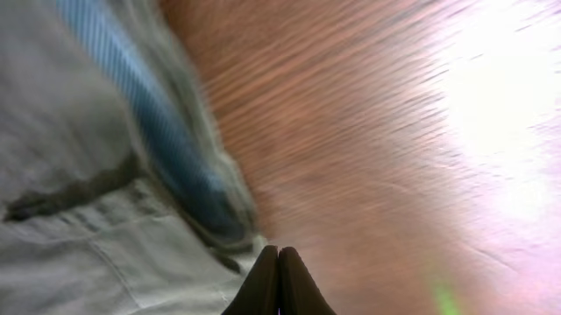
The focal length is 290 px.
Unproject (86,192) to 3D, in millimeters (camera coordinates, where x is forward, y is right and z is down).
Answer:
(105, -71, 13)

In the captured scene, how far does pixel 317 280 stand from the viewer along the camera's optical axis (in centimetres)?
13.9

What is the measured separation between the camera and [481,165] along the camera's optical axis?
0.097 meters

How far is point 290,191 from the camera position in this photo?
0.105m

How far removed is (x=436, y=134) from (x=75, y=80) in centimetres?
11.0

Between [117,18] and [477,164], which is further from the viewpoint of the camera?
[477,164]

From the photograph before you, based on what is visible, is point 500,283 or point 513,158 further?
point 500,283

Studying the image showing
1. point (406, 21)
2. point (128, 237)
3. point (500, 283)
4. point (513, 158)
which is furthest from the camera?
point (500, 283)

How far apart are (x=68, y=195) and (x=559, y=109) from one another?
167 millimetres

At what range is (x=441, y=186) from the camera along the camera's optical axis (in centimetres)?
10.3

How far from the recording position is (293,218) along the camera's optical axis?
11.3cm

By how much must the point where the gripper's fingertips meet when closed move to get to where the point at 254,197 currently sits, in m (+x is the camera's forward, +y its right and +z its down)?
(0.012, -0.009, -0.019)

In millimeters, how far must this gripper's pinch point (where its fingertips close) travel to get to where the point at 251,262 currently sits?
36

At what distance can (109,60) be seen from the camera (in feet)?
0.257

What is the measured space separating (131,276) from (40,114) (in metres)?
0.085

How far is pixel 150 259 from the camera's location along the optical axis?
0.127 metres

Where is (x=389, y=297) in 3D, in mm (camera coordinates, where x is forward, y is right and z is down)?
(147, 58, 73)

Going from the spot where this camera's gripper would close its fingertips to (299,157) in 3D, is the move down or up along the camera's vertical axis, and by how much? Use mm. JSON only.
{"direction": "up", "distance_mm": 34}

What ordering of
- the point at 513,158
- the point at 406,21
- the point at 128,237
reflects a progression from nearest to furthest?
the point at 406,21, the point at 513,158, the point at 128,237

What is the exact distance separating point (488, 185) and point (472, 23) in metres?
0.060

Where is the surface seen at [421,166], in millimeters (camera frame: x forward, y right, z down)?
(98, 49, 4)

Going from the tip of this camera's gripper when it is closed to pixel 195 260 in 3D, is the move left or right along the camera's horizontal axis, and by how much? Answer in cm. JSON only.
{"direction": "left", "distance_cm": 3.6}

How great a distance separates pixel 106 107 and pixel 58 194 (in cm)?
4.7

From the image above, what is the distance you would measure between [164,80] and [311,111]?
4.4 centimetres

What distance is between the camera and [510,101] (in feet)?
0.272

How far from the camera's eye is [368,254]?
126mm

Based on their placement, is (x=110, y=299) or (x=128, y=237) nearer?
(x=128, y=237)
